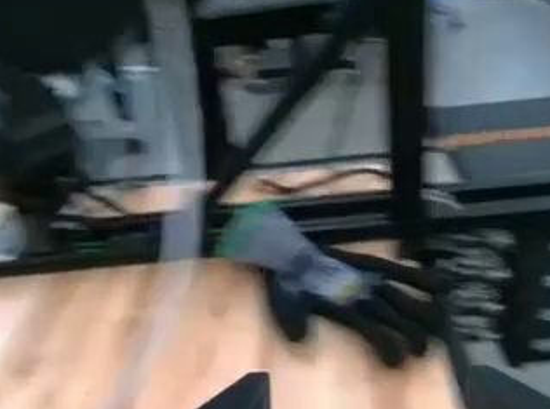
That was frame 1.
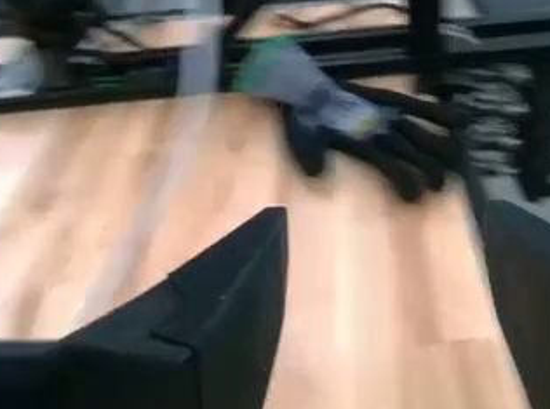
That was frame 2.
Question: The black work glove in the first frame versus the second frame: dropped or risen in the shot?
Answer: Dropped.

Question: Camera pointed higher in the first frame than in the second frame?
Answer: Yes.

